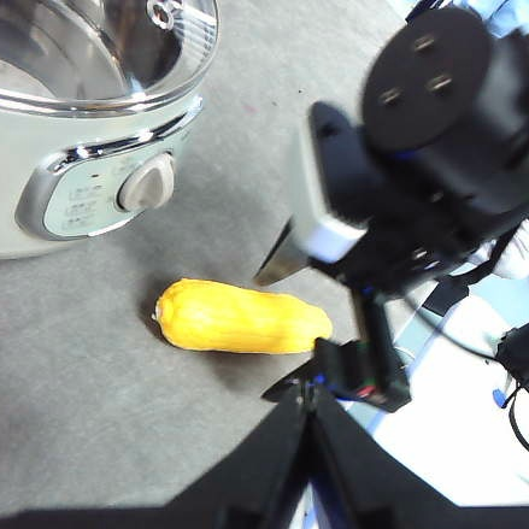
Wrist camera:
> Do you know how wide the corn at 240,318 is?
42 millimeters
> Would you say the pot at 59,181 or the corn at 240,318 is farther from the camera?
the corn
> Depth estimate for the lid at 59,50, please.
379 millimeters
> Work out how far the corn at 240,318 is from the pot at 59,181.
140 millimeters
